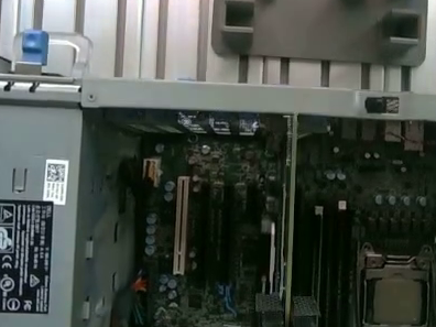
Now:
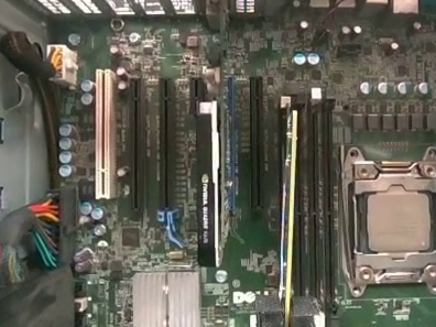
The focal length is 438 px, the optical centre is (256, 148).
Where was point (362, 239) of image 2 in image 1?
[369, 313]
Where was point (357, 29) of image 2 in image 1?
[376, 155]
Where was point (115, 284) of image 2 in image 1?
out of view
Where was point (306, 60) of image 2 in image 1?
[336, 176]
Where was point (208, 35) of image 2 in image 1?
[261, 150]
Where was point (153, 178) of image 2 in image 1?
[214, 258]
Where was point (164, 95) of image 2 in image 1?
[227, 197]
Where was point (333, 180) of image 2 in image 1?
[349, 265]
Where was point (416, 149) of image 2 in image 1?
[414, 246]
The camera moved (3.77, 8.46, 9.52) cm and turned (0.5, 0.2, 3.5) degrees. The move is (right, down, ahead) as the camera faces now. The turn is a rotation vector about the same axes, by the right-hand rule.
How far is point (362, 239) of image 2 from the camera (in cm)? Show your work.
Same point in image 1: (369, 313)
Lens distortion: small
Corrected for the turn = (369, 313) rotated by (-0.5, -0.2, -3.5) degrees = (378, 310)
Disparity in y = 310 − 239 = 71 px
Pixels from centre = 310 − 148 = 162 px
Depth = (focal length × move down − pixels from centre × move ahead) / disparity = (438 × 8.46 − 162 × 9.52) / 71 = (3705.48 − 1542.24) / 71 = 2163.24 / 71 = 30.5 cm
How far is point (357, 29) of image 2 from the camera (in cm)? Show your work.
Same point in image 1: (376, 155)
Lens distortion: small
Corrected for the turn = (376, 155) rotated by (-0.5, -0.2, -3.5) degrees = (375, 152)
Disparity in y = 152 − 29 = 123 px
Pixels from centre = 152 − 148 = 4 px
Depth = (focal length × move down − pixels from centre × move ahead) / disparity = (438 × 8.46 − 4 × 9.52) / 123 = (3705.48 − 38.08) / 123 = 3667.4 / 123 = 29.8 cm
